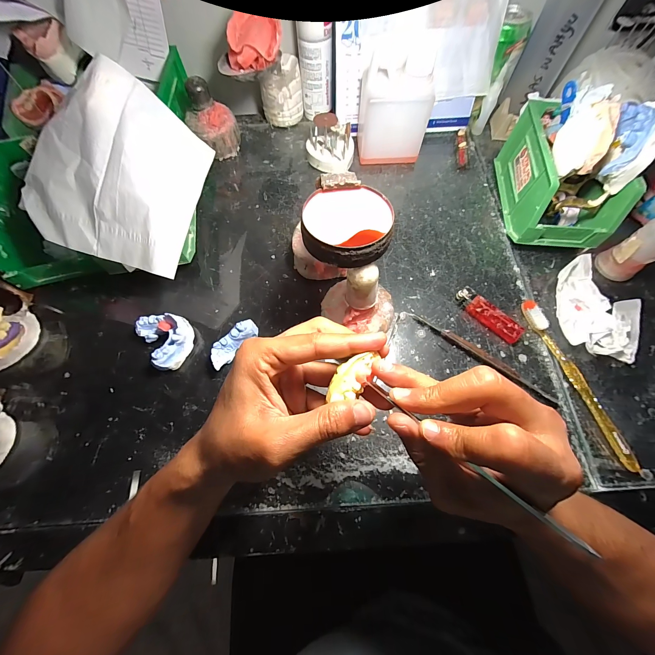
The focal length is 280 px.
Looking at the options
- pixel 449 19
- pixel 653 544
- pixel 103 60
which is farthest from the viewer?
pixel 449 19

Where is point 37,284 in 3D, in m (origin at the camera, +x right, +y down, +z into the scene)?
(-0.343, -0.050, 0.332)

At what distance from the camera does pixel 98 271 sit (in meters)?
0.344

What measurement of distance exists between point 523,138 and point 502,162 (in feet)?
0.148

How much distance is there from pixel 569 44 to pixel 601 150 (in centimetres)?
24.5

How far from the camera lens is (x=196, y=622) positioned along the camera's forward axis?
83.7cm

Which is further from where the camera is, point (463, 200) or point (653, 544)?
point (463, 200)

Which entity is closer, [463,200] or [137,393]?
[137,393]

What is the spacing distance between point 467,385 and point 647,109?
36.8cm

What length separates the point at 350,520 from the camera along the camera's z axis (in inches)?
10.51

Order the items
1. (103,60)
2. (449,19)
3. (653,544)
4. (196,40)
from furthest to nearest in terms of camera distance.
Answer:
1. (196,40)
2. (449,19)
3. (103,60)
4. (653,544)

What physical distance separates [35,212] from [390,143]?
43.4 centimetres

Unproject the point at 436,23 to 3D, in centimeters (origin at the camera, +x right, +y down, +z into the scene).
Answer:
(14.0, -39.1, 36.1)

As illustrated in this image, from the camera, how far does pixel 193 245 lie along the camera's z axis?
37.9 cm

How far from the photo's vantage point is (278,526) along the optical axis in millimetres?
266

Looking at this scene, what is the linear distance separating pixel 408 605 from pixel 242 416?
17.26 inches

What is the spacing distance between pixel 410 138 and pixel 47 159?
16.71 inches

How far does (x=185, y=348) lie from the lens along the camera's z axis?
0.321 m

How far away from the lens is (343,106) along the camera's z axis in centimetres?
42.3

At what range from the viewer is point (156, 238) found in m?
0.282

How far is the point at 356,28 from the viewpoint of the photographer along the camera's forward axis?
361mm

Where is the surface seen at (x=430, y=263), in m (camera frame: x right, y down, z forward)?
(0.136, -0.084, 0.370)

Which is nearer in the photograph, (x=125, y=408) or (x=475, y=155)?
(x=125, y=408)
